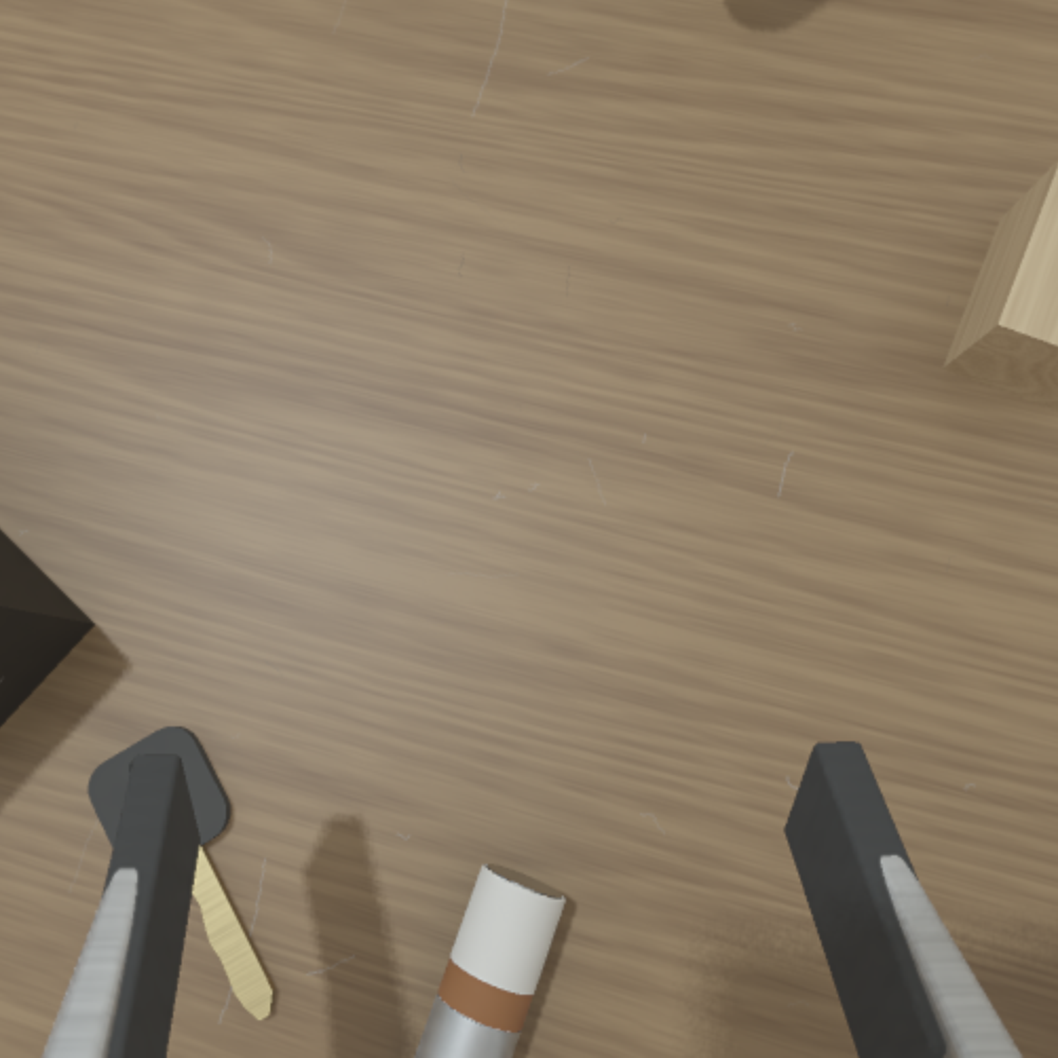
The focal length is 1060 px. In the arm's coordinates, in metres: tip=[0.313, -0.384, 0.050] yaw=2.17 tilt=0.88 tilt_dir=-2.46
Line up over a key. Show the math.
Key: pixel (210, 883)
Where the gripper would land if lowered straight down: (500, 769)
Offset right in the picture ≈ -0.050 m
Offset up in the picture ≈ -0.019 m
Picture right, in the arm's axes = (cos(yaw), sin(yaw)) = (cos(2.17), sin(2.17)) = (-0.564, 0.826)
Picture up, in the arm's axes = (-sin(yaw), cos(yaw)) = (-0.826, -0.564)
Move = offset right * picture right + offset up * picture up = -0.050 * (-0.564, 0.826) + (-0.019) * (-0.826, -0.564) = (0.044, -0.031) m
Target = tip + move = (0.313, -0.384) + (0.044, -0.031) = (0.357, -0.415) m
Length of the move = sqrt(0.044^2 + (-0.031)^2) = 0.054 m
Lined up already (within 0.02 m)? 0.054 >= 0.02, so no
